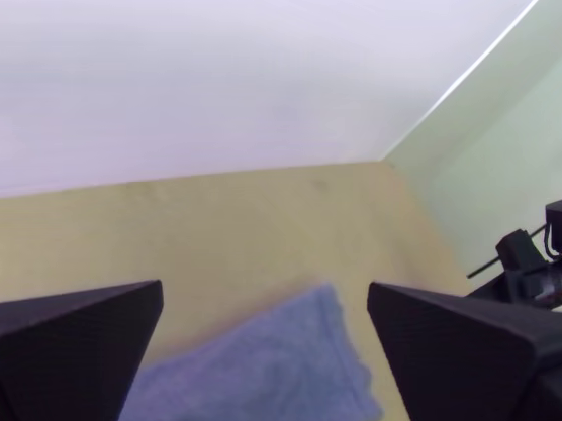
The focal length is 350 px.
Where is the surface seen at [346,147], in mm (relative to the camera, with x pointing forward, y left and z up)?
(932, -179, 170)

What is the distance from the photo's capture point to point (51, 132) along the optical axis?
1.260ft

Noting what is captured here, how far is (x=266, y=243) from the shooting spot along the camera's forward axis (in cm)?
44.6

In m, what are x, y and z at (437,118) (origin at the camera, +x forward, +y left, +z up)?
(1.082, -0.538, 0.311)

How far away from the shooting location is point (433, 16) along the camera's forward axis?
580mm

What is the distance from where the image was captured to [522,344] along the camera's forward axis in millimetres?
46

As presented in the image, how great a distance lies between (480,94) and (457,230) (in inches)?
37.84

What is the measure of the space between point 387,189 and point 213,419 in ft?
1.886

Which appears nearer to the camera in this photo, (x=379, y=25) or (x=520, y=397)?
(x=520, y=397)

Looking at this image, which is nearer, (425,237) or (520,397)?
(520,397)

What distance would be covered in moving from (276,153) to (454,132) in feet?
3.138

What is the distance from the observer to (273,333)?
360 mm

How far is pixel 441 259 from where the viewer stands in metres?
0.674

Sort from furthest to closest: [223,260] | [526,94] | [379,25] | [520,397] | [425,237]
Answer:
[526,94]
[425,237]
[379,25]
[223,260]
[520,397]

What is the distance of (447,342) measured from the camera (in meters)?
0.068

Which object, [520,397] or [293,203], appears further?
[293,203]

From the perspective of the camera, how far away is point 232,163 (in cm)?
70.5

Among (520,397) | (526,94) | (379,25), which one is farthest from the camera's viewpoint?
(526,94)

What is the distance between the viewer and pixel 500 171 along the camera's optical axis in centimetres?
158.0

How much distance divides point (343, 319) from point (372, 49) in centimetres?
48.4

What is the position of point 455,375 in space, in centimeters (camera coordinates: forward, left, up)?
(6.3, -3.8, -3.6)

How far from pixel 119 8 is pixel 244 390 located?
416mm

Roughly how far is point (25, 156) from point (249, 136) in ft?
1.321
